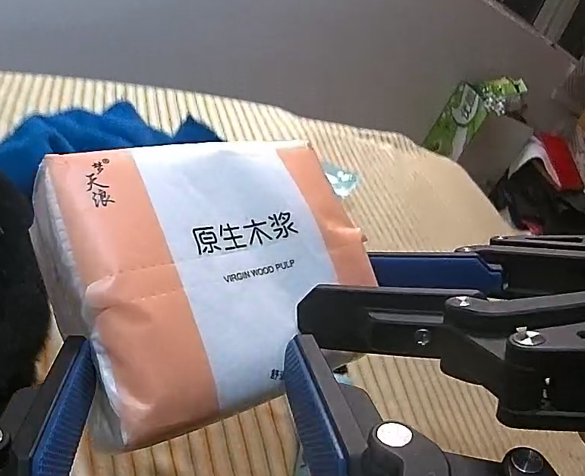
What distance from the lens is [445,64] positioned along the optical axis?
920 millimetres

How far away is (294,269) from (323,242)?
0.018 meters

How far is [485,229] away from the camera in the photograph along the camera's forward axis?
480mm

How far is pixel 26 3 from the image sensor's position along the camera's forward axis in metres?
0.564

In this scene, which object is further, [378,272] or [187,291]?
[378,272]

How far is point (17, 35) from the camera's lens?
0.593 meters

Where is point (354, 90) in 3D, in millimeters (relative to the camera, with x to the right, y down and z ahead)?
(132, -290, 900)

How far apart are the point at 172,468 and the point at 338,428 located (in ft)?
0.439

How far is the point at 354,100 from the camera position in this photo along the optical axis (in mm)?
919

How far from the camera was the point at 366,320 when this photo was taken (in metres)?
0.124

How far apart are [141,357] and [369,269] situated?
0.296 feet

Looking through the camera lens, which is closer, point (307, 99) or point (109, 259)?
point (109, 259)

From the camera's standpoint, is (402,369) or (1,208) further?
(402,369)

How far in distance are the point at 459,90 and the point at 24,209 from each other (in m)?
0.986

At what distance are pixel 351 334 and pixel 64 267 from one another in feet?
0.266

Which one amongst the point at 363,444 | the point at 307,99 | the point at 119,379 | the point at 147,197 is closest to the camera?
the point at 363,444

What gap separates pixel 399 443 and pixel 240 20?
759 millimetres

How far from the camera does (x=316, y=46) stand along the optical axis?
2.623 ft

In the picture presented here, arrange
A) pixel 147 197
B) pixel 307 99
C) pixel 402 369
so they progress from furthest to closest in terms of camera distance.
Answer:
1. pixel 307 99
2. pixel 402 369
3. pixel 147 197

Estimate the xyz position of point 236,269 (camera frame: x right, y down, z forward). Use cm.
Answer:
(-1.6, 0.9, 13.2)

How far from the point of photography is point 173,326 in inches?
4.51

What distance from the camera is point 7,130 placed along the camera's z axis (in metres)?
0.282

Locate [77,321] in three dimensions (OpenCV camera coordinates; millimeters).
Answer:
(-55, 22, 111)
